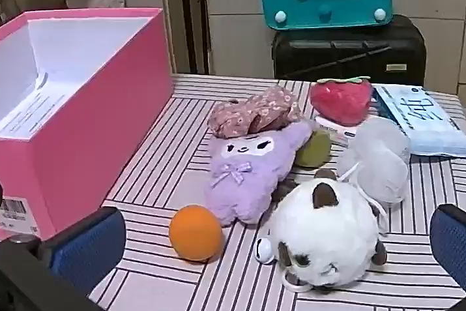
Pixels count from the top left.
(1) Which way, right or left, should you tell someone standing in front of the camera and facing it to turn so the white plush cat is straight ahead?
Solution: left
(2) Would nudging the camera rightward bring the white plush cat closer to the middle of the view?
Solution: yes
